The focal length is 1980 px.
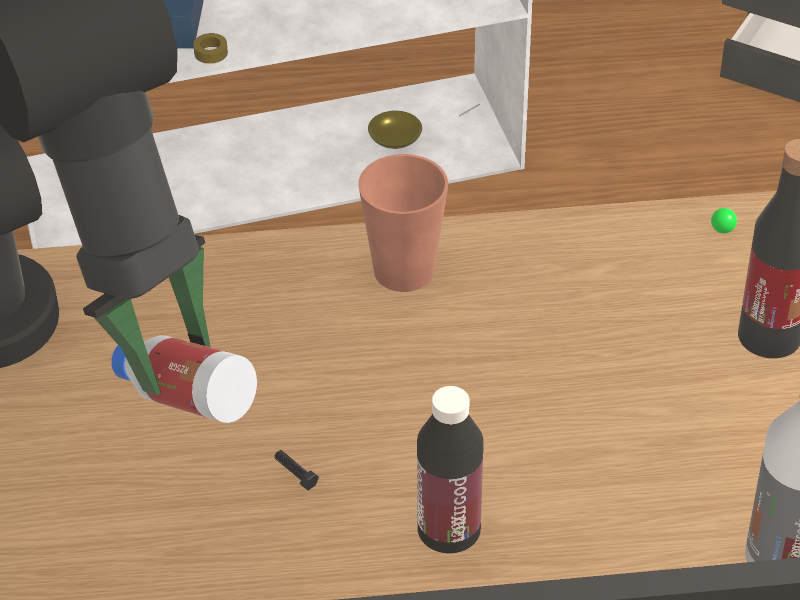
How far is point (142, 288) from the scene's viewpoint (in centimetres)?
136.8

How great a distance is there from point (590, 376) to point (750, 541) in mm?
248

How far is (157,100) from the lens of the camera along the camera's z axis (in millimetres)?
3474

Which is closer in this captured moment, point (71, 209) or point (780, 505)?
point (71, 209)

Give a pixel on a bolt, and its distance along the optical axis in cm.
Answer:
(297,470), 175.0 cm

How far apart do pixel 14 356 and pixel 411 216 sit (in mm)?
393

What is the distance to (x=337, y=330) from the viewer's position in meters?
1.888

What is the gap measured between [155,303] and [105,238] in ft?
1.849

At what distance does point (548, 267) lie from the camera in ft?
6.384

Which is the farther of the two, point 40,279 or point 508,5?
point 508,5

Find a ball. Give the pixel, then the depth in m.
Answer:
(724, 220), 1.960 m

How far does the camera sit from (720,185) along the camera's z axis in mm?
3303

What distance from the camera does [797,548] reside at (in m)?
1.629

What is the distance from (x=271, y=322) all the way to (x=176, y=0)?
126.0 centimetres

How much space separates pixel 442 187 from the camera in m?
1.877

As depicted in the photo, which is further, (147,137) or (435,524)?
(435,524)

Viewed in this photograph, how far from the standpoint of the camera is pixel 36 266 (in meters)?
1.903

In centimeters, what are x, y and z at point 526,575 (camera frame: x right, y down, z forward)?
(10.7, 23.4, 168.1)

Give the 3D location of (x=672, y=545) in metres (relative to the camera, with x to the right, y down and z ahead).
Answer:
(0.234, 0.211, 1.702)
